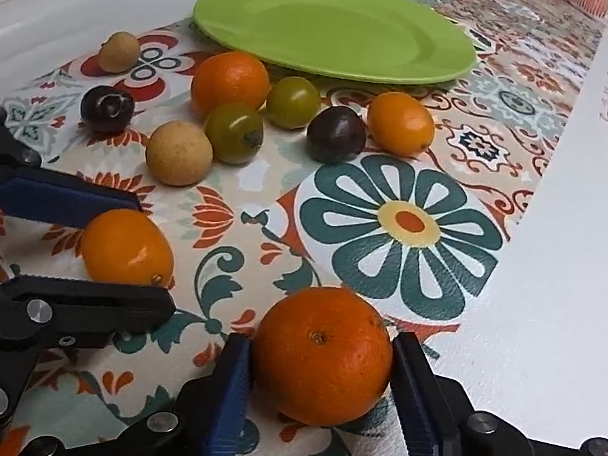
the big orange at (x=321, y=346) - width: 3.8cm
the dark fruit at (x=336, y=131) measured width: 2.8cm
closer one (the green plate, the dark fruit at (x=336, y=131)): the dark fruit
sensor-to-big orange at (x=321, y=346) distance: 10.3cm
